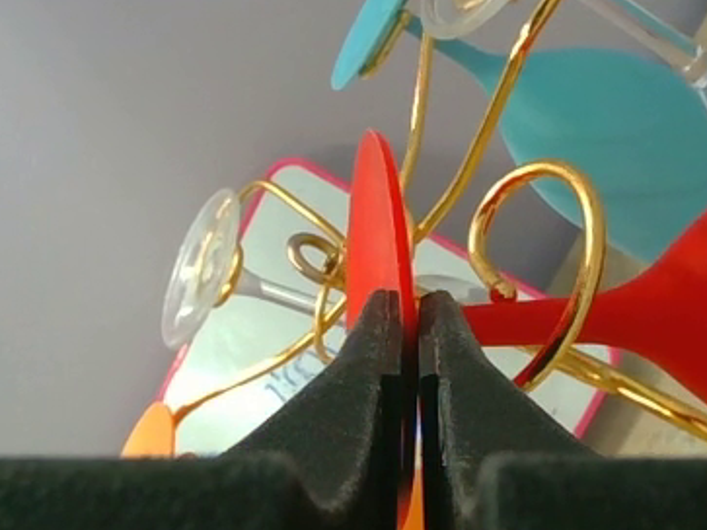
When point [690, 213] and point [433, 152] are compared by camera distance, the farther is point [433, 152].
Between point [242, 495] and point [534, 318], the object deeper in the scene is point [534, 318].
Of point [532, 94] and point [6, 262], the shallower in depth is point [532, 94].
